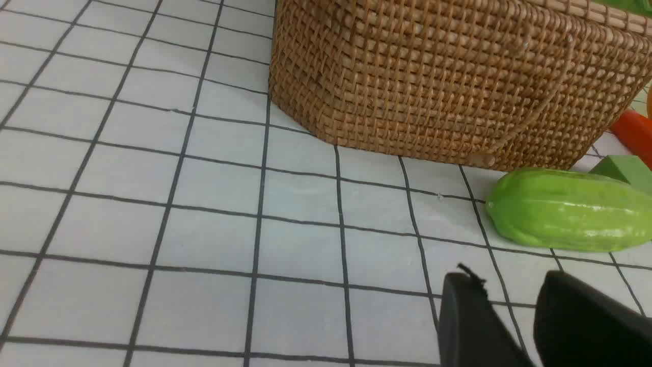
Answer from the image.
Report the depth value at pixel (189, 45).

35.7cm

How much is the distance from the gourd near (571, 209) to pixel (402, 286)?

11.0cm

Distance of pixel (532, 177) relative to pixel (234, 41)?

25.2cm

